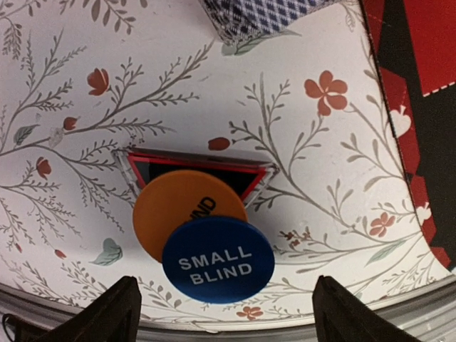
The sideways correction needed to align the end effector with the orange button @ column 171, row 206 is two centimetres to the left.
The gripper, to aim squarely at the orange button @ column 171, row 206, must move in the image up.
The up/down offset of the blue button @ column 218, row 260 from the tool axis, in the gripper frame, is one centimetre up.
